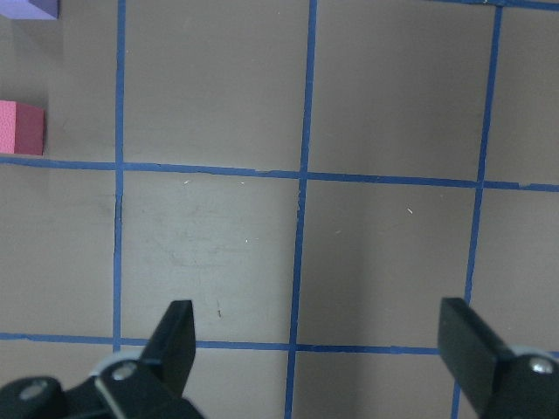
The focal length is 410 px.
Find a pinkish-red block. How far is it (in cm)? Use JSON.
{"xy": [22, 121], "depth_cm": 49.7}
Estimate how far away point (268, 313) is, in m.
0.561
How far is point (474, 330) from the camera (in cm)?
11.8
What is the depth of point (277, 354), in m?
0.568
